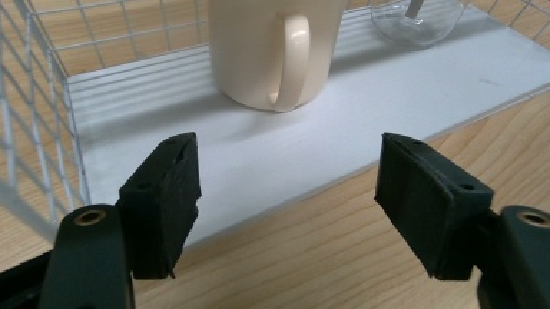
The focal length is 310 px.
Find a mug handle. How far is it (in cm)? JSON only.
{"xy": [297, 45], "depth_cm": 13.7}
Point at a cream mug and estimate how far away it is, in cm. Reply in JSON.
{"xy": [275, 5], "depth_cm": 15.0}
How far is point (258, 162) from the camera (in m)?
0.187
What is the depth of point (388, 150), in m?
0.096
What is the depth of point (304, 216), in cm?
18.4
